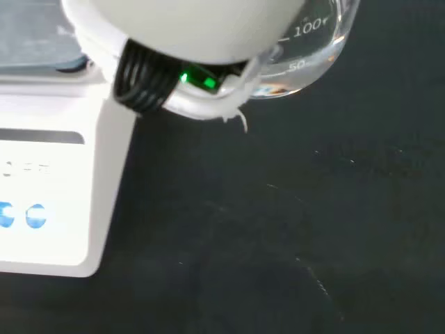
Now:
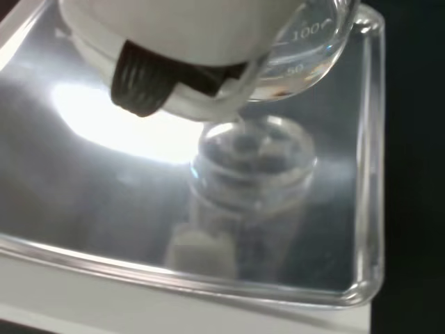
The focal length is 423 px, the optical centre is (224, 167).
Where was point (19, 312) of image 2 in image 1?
out of view
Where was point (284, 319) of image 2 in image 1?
[53, 94]
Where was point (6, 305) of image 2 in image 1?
out of view
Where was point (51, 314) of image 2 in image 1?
out of view
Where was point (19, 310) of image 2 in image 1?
out of view
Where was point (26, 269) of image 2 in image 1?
out of view
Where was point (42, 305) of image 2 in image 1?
out of view
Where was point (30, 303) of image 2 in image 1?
out of view
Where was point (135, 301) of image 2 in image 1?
out of view
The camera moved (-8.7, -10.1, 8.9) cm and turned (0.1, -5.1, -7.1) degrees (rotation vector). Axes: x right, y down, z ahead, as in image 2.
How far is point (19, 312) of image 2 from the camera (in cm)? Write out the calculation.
Match in image 1: out of view, so can't triangulate
Estimated depth ≈ 15.0 cm
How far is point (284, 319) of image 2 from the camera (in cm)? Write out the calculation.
Match in image 1: (53, 94)
Lens distortion: small
Corrected for the turn = (53, 94) rotated by (-0.1, 5.1, 7.1) degrees = (105, 79)
Shift in y = 79 − 319 = -240 px
Pixels from centre = 79 − 167 = -88 px
Depth = (focal length × move down − pixels from centre × move ahead) ÷ shift = (423 × (-10.1) − (-88) × 8.9) ÷ (-240) = (-4272.3 − (-783.2)) ÷ (-240) = -3489.1 ÷ (-240) = 14.5 cm
